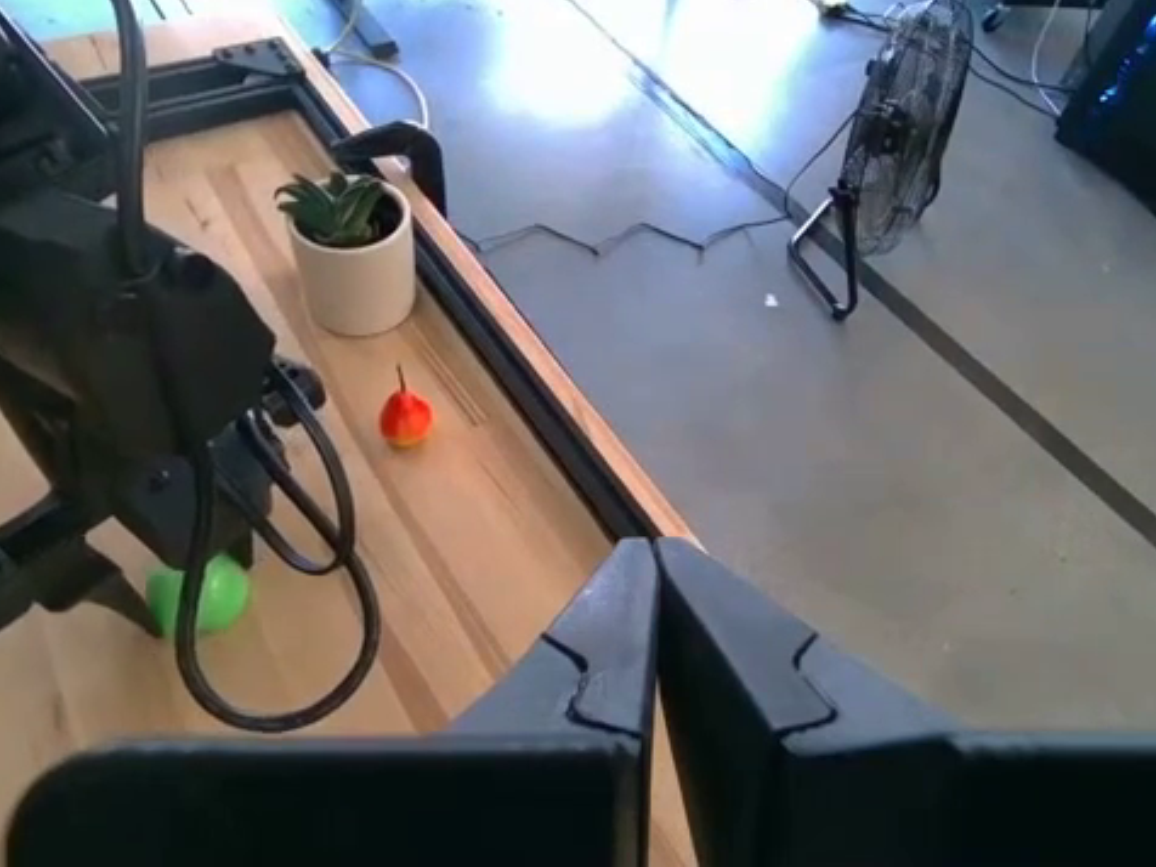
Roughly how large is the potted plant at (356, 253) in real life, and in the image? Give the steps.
Actual size ≈ 10.2 cm
Endpoints: (334, 172), (378, 332)
Size in pixels = sqrt((378 - 334)^2 + (332 - 172)^2) = 166 px
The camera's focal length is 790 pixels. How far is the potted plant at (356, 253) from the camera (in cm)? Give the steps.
Depth = focal length * actual size / size in pixels = 790 * 10.2 / 166 = 48.5 cm
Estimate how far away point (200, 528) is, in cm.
29.5
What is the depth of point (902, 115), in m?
1.69
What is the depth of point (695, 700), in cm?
8.1
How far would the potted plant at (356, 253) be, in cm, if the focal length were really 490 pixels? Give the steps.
Depth = focal length * actual size / size in pixels = 490 * 10.2 / 166 = 30.1 cm
